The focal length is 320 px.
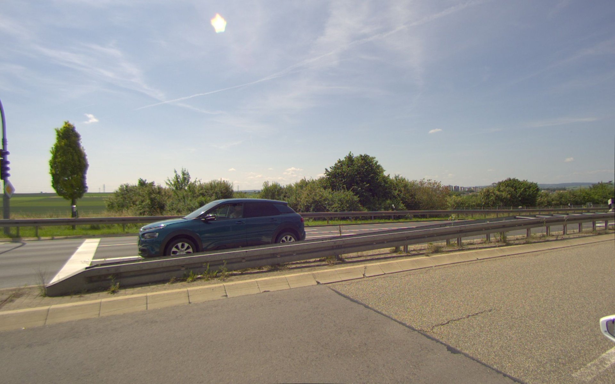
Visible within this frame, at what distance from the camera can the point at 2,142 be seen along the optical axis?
14150 millimetres

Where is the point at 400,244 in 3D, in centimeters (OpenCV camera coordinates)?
(240, 128, 840)

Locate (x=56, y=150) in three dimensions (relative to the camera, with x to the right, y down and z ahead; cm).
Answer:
(-1413, -232, 1757)

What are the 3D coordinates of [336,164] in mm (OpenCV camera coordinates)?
(2313, -2563, 27775)

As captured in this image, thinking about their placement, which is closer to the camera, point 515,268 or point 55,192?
point 515,268

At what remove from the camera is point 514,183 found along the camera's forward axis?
54.6m

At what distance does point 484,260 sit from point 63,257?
1024cm

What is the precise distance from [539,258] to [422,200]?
21872 mm

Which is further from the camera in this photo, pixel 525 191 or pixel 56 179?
pixel 525 191

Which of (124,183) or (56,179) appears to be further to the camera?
(124,183)

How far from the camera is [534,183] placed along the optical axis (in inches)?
2127

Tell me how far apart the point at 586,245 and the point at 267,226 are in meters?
9.61

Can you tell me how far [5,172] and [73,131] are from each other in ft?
15.7

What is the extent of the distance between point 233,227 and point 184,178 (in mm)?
23350

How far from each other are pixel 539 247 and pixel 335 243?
266 inches

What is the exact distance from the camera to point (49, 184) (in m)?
17.8

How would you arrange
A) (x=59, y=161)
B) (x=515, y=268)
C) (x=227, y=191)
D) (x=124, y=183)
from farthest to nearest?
(x=124, y=183) > (x=227, y=191) > (x=59, y=161) > (x=515, y=268)

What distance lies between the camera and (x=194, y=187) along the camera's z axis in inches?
1002

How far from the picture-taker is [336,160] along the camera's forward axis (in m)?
28.5

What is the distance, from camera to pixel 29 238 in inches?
521

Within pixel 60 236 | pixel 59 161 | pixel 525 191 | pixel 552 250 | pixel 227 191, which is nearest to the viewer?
pixel 552 250

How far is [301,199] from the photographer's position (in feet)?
83.3

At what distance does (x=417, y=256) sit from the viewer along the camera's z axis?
679 cm
